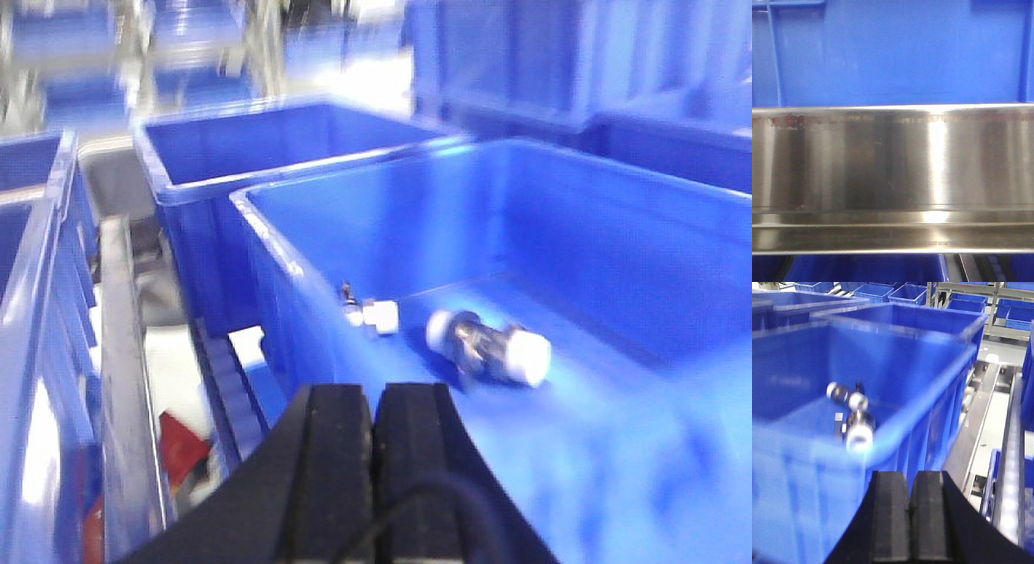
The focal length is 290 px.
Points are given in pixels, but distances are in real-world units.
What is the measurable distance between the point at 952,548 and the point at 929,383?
0.516m

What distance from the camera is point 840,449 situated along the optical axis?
0.196 m

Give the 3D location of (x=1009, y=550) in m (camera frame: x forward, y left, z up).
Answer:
(0.070, -0.028, -0.030)

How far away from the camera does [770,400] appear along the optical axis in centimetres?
51.7

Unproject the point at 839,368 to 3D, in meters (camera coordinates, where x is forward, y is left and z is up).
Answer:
(0.641, 0.114, 0.118)

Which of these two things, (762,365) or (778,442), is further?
(762,365)

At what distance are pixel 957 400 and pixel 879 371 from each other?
196 millimetres

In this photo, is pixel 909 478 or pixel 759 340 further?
pixel 759 340

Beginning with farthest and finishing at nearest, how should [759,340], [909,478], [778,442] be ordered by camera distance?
1. [759,340]
2. [909,478]
3. [778,442]

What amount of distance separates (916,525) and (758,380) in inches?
18.25

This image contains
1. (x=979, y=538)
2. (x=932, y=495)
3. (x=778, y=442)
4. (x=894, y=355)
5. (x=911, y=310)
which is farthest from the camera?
(x=911, y=310)

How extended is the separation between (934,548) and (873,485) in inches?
1.37

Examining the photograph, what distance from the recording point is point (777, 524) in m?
0.268

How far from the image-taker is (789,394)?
556 mm

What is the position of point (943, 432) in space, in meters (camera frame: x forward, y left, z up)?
(0.465, -0.081, -0.016)

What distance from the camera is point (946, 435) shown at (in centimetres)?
47.5

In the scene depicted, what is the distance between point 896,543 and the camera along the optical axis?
81 millimetres

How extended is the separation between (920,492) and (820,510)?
0.148 meters

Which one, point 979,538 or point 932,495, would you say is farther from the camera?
point 932,495

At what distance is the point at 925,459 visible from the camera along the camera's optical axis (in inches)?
14.84

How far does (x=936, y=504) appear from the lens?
3.87 inches

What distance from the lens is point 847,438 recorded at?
46.4 cm

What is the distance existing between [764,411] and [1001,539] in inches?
19.77
